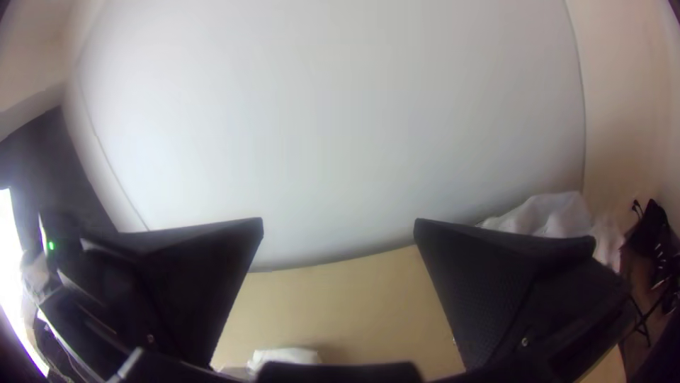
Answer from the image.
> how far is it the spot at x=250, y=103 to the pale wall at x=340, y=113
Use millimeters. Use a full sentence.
The distance of the spot at x=250, y=103 from the pale wall at x=340, y=113 is about 225 millimeters.
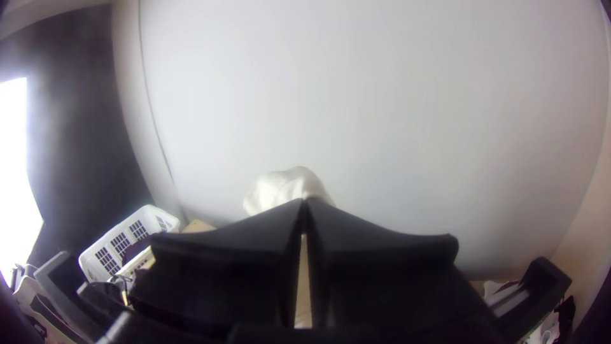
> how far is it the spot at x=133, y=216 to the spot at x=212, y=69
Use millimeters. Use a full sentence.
The distance of the spot at x=133, y=216 from the spot at x=212, y=69 is about 870 millimeters.
